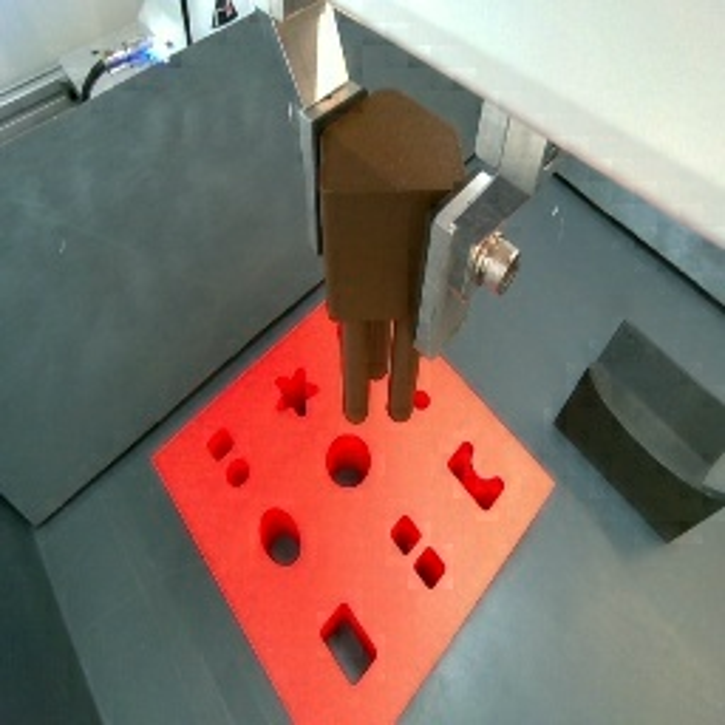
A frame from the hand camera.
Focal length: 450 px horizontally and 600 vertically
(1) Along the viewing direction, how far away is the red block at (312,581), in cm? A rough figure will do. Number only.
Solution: 31
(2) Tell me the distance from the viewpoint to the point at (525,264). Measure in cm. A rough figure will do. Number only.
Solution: 51
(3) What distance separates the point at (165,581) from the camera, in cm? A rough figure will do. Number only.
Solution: 36
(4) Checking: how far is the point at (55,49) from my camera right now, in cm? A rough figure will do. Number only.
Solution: 62
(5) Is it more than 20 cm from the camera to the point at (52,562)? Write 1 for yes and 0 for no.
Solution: 1
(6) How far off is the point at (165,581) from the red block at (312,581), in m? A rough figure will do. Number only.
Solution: 0.13
